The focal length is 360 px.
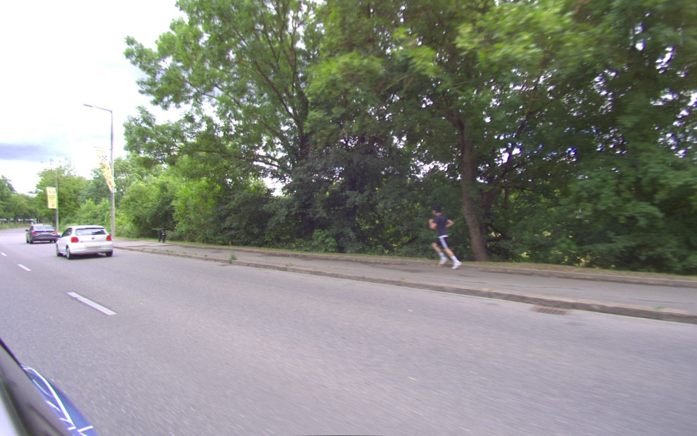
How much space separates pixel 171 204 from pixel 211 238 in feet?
26.1

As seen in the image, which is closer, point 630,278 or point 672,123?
point 630,278

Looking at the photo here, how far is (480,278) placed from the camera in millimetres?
7905

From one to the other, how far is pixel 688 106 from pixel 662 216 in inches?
112

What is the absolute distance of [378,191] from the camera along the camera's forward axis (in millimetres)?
16500

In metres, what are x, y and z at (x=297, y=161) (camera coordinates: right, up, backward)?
(-2.25, 2.66, -17.90)

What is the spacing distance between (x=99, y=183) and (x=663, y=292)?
80.8 metres

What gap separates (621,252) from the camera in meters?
8.59

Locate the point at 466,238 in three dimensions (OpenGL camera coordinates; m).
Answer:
(4.52, -0.76, -13.26)

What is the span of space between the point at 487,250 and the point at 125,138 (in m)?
15.5

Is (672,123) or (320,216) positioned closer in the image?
(672,123)

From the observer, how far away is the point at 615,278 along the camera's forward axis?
727 cm

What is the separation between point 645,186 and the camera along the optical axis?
9.18 metres

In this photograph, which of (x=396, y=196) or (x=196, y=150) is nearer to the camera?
(x=396, y=196)

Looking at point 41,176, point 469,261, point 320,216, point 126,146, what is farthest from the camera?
point 41,176

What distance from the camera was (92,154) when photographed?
1226 inches

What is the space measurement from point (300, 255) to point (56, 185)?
71765 millimetres

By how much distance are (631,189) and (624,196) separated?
0.21 m

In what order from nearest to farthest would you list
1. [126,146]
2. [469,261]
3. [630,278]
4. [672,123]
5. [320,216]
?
[630,278] < [672,123] < [469,261] < [320,216] < [126,146]

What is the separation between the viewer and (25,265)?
13086 mm

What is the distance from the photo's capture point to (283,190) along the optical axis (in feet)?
58.8

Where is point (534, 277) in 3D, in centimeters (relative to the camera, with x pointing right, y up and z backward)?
(416, -128, -788)

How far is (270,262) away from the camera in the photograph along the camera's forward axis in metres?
11.6
